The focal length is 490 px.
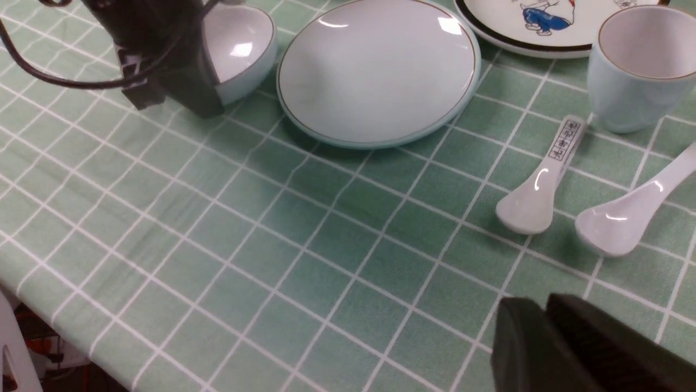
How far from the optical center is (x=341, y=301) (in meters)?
0.36

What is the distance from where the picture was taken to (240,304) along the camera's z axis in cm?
37.3

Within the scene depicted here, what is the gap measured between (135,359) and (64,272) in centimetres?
10.9

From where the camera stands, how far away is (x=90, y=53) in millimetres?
545

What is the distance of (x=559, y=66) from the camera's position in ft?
1.44

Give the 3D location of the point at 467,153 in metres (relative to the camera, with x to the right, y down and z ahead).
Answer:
(0.090, -0.043, 0.408)

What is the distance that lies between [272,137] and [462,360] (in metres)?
0.25

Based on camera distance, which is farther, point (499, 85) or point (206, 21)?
point (206, 21)

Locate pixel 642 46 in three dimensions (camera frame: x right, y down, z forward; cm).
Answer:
(21.1, -11.7, 36.6)

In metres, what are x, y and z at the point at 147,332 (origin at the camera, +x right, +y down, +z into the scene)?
(-0.158, 0.096, 0.373)

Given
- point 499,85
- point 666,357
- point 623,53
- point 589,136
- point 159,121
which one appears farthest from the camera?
point 159,121

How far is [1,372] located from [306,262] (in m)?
0.31

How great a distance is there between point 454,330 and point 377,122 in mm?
185

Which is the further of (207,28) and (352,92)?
(207,28)

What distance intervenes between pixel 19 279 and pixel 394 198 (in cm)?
32.1

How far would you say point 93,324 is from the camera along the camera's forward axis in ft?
1.26

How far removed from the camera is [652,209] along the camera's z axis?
1.142 feet

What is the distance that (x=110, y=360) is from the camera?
0.37 m

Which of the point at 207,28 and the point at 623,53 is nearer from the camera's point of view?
the point at 623,53

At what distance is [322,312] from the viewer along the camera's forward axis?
0.36m

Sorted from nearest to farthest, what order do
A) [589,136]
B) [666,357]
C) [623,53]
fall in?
[666,357], [623,53], [589,136]

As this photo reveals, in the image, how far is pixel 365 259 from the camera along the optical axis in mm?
374

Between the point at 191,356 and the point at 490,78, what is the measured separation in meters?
0.34
